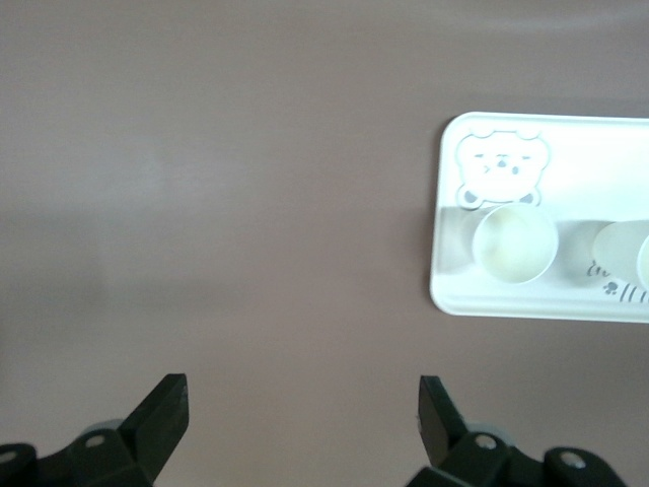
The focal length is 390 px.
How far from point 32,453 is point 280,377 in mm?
381

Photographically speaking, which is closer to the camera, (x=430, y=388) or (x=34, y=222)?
(x=430, y=388)

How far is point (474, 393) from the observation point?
467mm

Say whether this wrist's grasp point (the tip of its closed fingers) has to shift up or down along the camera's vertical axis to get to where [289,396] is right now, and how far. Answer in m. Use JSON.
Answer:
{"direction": "down", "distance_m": 0.117}

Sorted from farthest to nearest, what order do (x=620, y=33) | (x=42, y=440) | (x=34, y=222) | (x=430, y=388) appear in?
(x=42, y=440) → (x=34, y=222) → (x=620, y=33) → (x=430, y=388)

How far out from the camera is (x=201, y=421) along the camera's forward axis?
0.48 meters

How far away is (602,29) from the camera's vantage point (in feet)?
1.33

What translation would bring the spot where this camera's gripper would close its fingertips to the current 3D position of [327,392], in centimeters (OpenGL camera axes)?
(0.9, -11.1, -30.8)

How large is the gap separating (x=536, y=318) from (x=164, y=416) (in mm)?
431

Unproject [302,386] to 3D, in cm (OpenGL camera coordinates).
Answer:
(-3.0, -16.6, -47.2)

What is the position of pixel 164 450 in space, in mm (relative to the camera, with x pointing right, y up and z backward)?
(-55, -68, -131)

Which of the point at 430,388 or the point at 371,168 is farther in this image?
the point at 371,168

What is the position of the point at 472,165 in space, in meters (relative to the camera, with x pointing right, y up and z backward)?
(0.157, 0.089, -0.427)

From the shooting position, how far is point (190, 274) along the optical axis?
456 mm

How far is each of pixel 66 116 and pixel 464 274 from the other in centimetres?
47.9

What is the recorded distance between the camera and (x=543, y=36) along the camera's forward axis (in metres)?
0.41

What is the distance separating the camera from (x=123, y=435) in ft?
0.37

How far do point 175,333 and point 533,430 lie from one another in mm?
447

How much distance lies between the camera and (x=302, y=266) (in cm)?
45.1

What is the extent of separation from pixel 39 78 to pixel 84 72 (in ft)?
0.17

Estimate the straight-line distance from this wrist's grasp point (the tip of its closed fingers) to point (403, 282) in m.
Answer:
0.30

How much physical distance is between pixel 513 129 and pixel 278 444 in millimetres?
458

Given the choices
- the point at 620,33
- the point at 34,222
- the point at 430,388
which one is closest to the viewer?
the point at 430,388

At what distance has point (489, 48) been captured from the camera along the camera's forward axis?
16.22 inches

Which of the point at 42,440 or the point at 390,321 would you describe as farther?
the point at 42,440

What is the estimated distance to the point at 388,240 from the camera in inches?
17.49

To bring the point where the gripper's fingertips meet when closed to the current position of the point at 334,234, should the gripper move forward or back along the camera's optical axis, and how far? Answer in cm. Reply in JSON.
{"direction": "forward", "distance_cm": 28.0}
